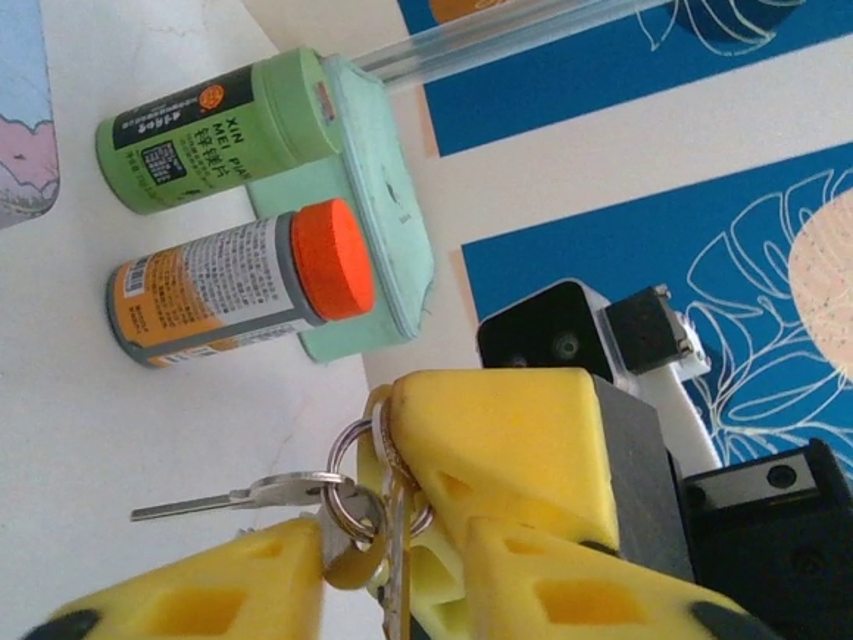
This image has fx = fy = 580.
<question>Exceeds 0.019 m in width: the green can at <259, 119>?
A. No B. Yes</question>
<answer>B. Yes</answer>
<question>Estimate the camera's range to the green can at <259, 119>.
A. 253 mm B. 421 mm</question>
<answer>A. 253 mm</answer>
